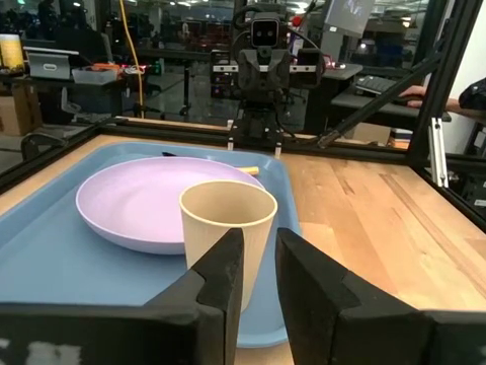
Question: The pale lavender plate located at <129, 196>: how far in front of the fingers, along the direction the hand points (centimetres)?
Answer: Approximately 37.4 centimetres

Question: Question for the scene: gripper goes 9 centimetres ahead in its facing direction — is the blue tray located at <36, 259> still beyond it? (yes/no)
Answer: Yes

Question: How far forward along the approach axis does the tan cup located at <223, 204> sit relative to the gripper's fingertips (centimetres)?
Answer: Approximately 19.8 centimetres

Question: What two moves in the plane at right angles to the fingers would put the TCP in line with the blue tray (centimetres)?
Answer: 22.4 centimetres left, 14.5 centimetres down

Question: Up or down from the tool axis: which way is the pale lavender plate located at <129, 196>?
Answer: Down

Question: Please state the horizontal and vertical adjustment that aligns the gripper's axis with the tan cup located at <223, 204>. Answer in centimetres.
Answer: 1.5 centimetres left, 7.0 centimetres down

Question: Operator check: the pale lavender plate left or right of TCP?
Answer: Left

